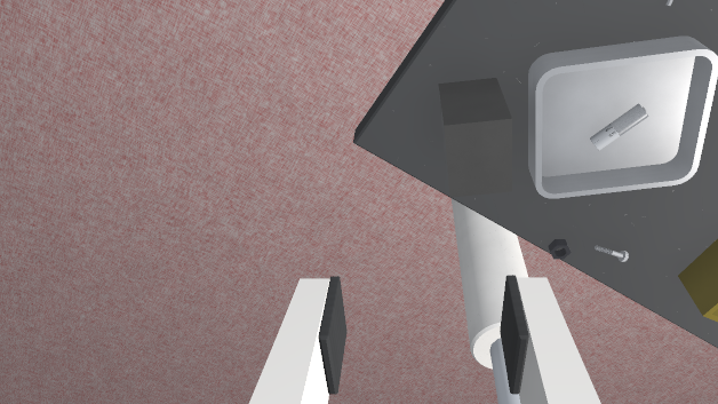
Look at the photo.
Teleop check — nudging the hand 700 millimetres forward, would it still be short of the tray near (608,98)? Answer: No
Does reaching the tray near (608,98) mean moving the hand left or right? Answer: right
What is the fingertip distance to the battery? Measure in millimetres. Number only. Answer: 389
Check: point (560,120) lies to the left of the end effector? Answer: No
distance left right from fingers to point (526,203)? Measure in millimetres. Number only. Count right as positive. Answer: 108
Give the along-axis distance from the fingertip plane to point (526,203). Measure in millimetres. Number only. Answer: 339
